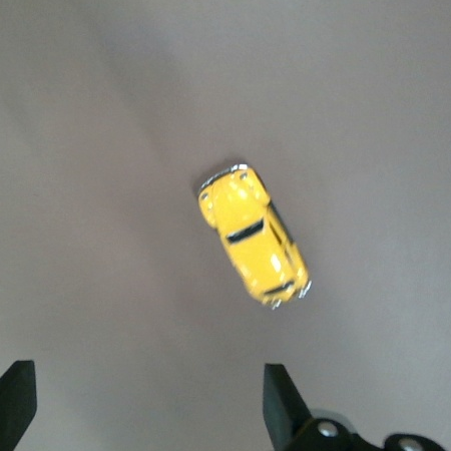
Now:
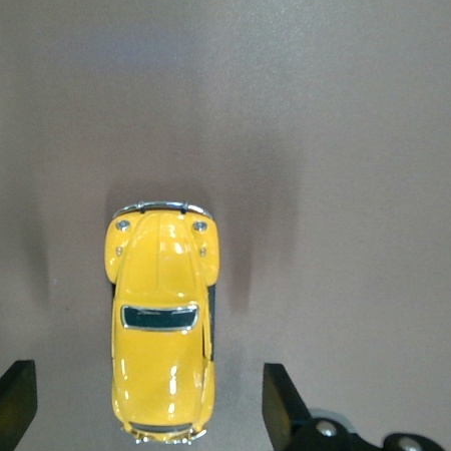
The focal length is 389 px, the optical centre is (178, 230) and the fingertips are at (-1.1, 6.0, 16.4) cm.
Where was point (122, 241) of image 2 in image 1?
[208, 204]
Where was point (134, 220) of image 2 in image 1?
[209, 190]
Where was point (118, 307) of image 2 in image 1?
[224, 238]
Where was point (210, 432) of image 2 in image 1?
[317, 286]
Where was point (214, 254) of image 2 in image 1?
[259, 186]
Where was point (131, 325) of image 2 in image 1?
[234, 243]
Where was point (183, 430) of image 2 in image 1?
[290, 285]
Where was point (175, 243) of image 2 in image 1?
[236, 191]
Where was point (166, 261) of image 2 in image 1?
[235, 202]
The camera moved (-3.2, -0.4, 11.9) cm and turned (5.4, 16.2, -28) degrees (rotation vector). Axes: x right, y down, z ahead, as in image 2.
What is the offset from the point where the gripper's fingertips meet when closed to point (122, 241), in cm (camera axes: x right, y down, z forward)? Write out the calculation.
Same point in image 1: (208, 204)
Lens distortion: small
Corrected for the turn = (208, 204) rotated by (-5.4, -16.2, 28) degrees = (101, 230)
Shift in x = 101 − 122 = -21 px
Pixels from centre = 101 − 178 = -77 px
Depth = (focal length × move right − pixels from centre × move ahead) / shift = (389 × (-3.2) − (-77) × 11.9) / (-21) = (-1244.8 − (-916.3)) / (-21) = -328.5 / (-21) = 15.6 cm
Right of the camera = (x − centre x) × depth / focal length = (122 − 178) × 15.6 / 389 = -2.2 cm
Down from the camera = (y − centre y) × depth / focal length = (241 − 230) × 15.6 / 389 = 0.4 cm
Offset = (right, down, depth) − fingertips = (-2.2, 0.4, 15.6) − (-1.1, 6.0, 16.4) = (-1.1, -5.6, -0.8) cm
If I closed now, would that point be between the fingertips? no
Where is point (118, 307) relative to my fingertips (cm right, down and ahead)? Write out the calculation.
Same point in image 1: (224, 238)
Lens distortion: small
Corrected for the turn = (224, 238) rotated by (-5.4, -16.2, 28) degrees = (99, 268)
Shift in y = 268 − 307 = -39 px
Pixels from centre = 268 − 230 = 38 px
Depth = (focal length × move down − pixels from centre × move ahead) / shift = (389 × (-0.4) − 38 × 11.9) / (-39) = (-155.6 − 452.2) / (-39) = -607.8 / (-39) = 15.6 cm
Right of the camera = (x − centre x) × depth / focal length = (118 − 178) × 15.6 / 389 = -2.4 cm
Down from the camera = (y − centre y) × depth / focal length = (307 − 230) × 15.6 / 389 = 3.1 cm
Offset = (right, down, depth) − fingertips = (-2.4, 3.1, 15.6) − (-1.1, 6.0, 16.4) = (-1.3, -2.9, -0.8) cm
If I closed now, would that point be between the fingertips? no
